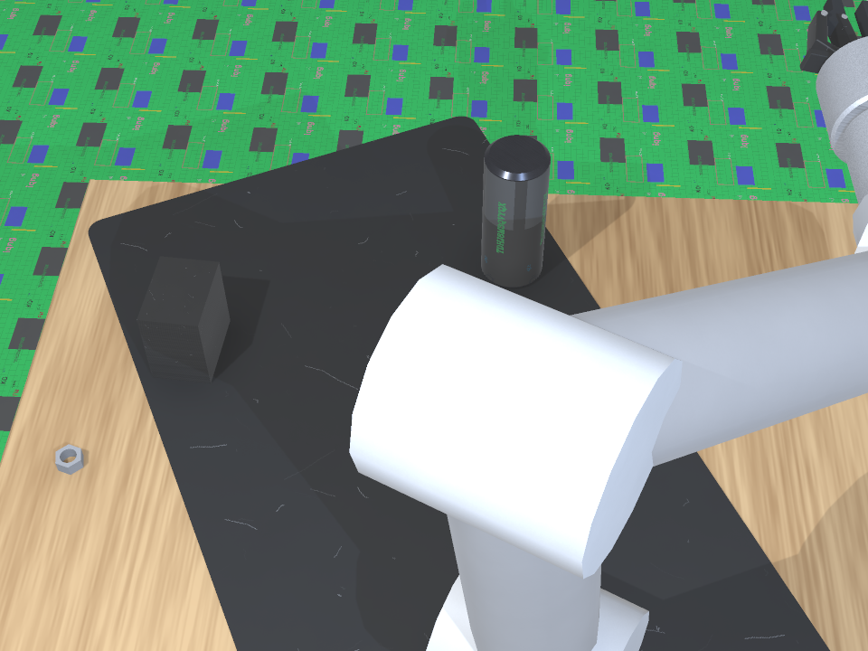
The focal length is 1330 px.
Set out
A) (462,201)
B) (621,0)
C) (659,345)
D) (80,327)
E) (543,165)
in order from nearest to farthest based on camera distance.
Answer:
(659,345) → (543,165) → (80,327) → (462,201) → (621,0)

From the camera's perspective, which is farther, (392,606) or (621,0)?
(621,0)

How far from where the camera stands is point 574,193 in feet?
8.049

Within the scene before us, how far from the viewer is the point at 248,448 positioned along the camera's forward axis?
3.414ft

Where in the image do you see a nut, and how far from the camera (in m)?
(66, 454), 1.035 m

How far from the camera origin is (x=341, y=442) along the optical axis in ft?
3.423

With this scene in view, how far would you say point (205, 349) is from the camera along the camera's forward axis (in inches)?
41.56

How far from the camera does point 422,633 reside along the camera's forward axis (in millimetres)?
937

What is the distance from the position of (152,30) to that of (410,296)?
238.8 cm

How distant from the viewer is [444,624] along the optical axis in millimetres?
783

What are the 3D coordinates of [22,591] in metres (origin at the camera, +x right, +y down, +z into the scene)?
(-0.298, 0.192, 0.964)

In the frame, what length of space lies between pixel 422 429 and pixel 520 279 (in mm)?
622

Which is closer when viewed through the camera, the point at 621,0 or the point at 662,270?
the point at 662,270

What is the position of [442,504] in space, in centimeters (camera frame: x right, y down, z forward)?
(0.3, 7.3, 54.2)

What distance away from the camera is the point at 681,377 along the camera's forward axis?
569 mm

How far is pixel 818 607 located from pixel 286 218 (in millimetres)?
564

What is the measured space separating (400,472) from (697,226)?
71.8 centimetres

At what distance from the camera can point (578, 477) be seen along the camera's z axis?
499mm
